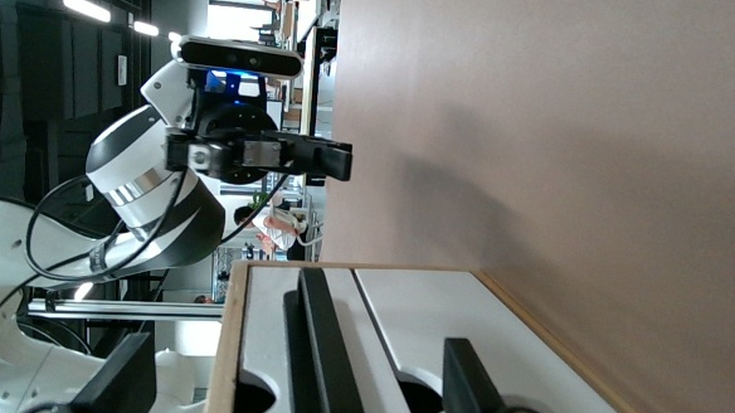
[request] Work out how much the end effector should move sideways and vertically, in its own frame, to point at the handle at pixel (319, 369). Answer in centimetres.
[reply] right by 0.5 centimetres / down by 2.0 centimetres
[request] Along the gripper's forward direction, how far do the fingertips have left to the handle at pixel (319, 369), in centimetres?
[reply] 2.2 centimetres
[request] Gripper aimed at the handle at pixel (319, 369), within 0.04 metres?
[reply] yep
